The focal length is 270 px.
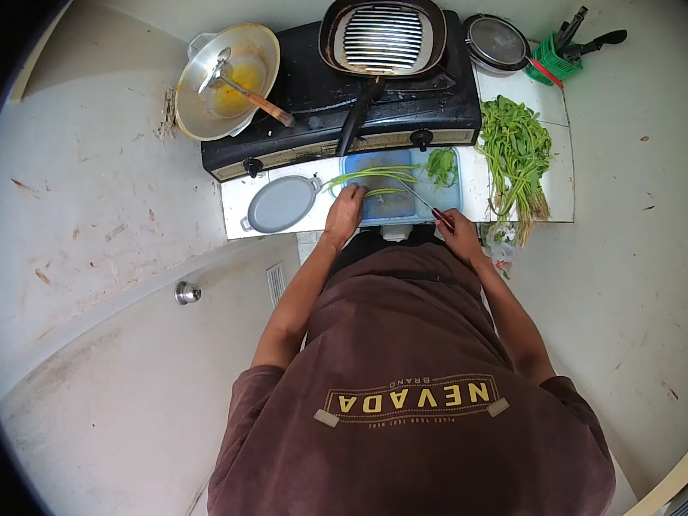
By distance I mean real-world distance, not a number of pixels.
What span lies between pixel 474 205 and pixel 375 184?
27.1cm

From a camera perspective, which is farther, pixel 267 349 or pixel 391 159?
pixel 391 159

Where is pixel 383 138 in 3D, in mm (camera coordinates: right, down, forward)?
(85, -279, 566)

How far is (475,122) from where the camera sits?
19.14 inches

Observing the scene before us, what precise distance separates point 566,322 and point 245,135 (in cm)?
114.2

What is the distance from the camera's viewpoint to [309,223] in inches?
36.31

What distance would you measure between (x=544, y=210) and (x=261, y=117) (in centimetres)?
77.1

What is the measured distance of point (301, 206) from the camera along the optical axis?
70.3cm

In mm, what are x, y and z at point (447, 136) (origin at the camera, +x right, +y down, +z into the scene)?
(235, -289, 540)

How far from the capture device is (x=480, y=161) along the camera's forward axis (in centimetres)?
60.5

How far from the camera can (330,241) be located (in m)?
0.556

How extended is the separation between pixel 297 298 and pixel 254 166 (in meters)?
0.374

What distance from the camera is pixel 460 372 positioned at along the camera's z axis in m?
0.224

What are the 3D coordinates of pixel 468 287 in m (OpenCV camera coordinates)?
(0.228, 0.054, 0.448)

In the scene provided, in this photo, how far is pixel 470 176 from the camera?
2.033 feet

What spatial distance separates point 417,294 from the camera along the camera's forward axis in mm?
374

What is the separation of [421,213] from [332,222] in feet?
0.797

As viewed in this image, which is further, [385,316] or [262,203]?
[262,203]

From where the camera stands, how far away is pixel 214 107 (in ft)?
1.765

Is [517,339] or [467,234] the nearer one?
[517,339]

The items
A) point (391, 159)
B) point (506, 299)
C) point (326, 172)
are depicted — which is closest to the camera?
point (506, 299)

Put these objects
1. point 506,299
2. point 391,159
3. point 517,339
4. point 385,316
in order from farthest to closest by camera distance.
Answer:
point 391,159 → point 506,299 → point 517,339 → point 385,316

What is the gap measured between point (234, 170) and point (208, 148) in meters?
0.100
